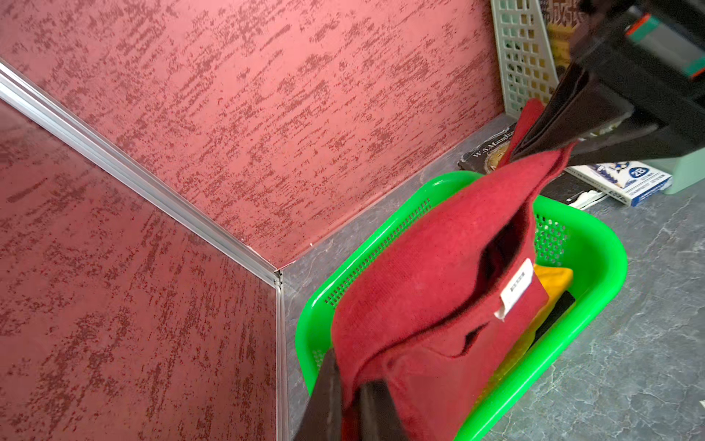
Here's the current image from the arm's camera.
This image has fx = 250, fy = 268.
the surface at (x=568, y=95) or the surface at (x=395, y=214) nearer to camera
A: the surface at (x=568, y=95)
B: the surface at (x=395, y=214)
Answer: A: the surface at (x=568, y=95)
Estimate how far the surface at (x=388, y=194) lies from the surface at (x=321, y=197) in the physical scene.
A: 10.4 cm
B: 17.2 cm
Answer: B: 17.2 cm
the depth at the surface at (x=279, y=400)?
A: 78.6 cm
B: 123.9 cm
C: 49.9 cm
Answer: C: 49.9 cm
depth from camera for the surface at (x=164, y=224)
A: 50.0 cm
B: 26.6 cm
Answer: A: 50.0 cm
